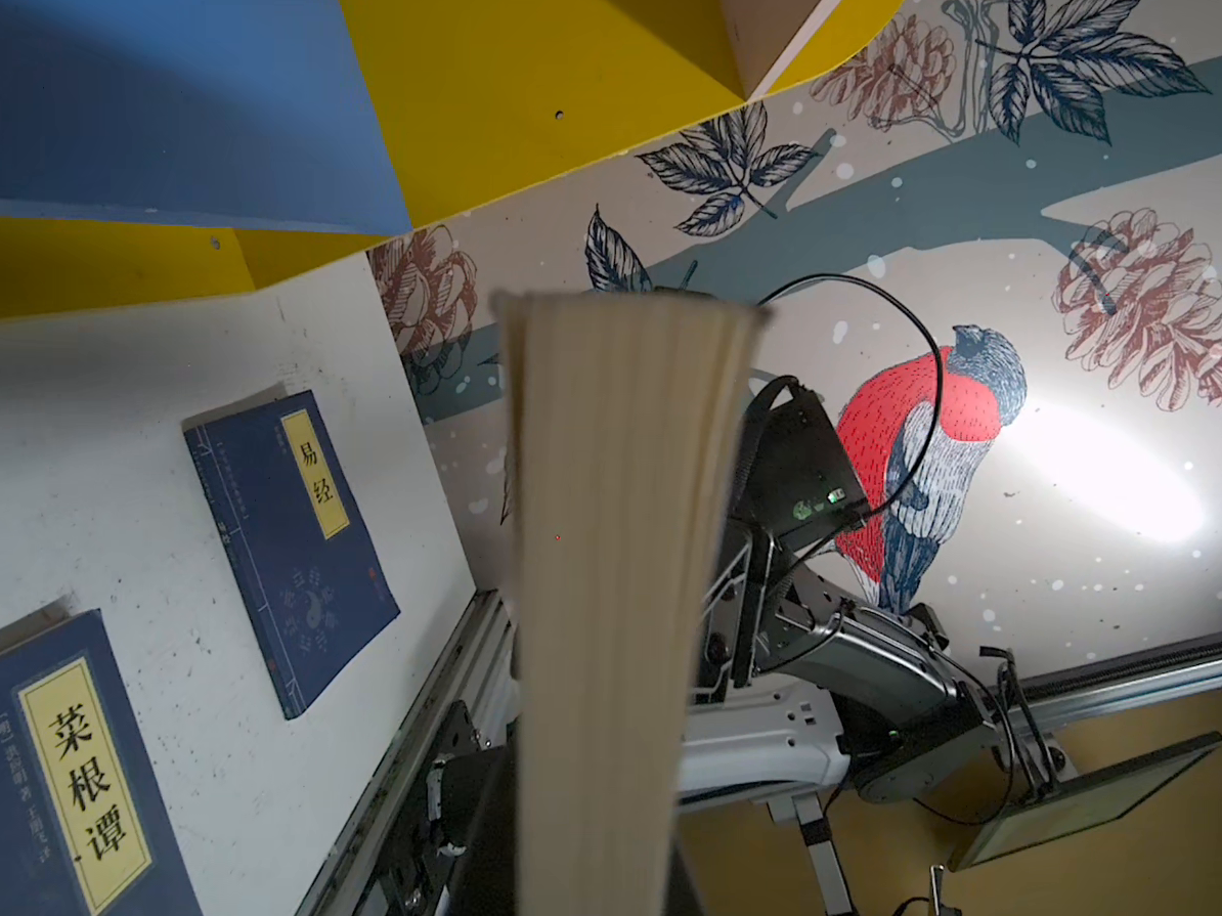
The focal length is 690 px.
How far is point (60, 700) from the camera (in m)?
0.292
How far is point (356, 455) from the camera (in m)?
0.633
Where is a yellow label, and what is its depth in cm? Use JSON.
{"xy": [60, 703], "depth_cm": 29.2}
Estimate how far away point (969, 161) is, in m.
0.732
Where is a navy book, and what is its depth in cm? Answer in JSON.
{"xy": [265, 460], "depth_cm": 47.8}
